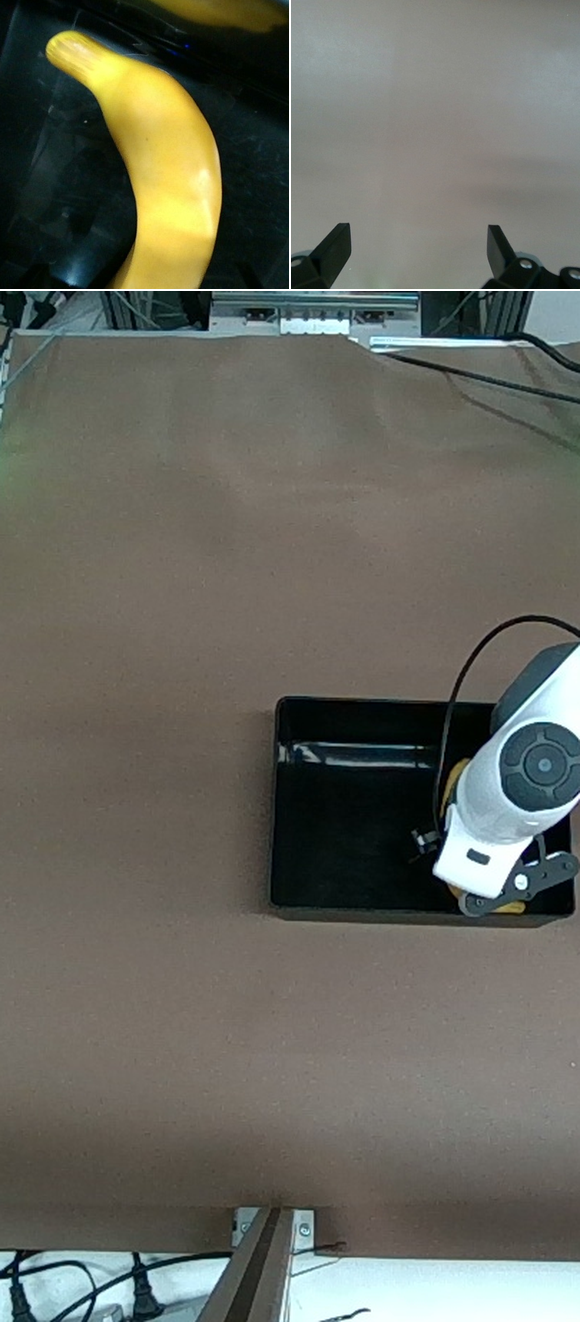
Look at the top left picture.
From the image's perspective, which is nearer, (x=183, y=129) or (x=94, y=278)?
(x=183, y=129)

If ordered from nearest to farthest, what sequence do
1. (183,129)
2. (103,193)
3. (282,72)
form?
1. (282,72)
2. (183,129)
3. (103,193)

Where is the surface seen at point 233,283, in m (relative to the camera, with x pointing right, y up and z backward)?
(0.049, -0.077, -0.168)

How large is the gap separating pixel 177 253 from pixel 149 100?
6.0 centimetres

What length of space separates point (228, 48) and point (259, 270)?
0.413 feet

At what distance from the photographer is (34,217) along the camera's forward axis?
16.6 centimetres

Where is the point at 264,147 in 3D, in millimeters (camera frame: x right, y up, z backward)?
(58, -1, -147)

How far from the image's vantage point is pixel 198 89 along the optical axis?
14.3cm

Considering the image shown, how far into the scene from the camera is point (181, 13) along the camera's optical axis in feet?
0.268

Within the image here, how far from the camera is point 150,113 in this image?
0.115 meters

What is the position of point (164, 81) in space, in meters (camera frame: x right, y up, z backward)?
(0.008, 0.024, -0.119)

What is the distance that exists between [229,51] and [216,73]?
0.136ft

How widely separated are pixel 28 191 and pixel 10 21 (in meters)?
0.080

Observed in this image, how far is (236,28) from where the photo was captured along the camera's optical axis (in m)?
0.074

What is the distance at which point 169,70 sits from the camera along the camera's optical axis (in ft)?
0.467

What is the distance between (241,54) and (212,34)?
0.013 meters

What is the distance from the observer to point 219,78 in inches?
5.52

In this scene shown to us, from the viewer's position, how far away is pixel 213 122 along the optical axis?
14.7 cm

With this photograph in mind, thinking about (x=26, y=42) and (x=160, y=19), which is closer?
(x=160, y=19)

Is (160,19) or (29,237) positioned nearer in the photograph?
(160,19)

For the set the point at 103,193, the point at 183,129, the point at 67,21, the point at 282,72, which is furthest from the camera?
the point at 103,193

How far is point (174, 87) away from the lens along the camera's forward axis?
0.120 metres

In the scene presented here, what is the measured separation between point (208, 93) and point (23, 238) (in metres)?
0.123
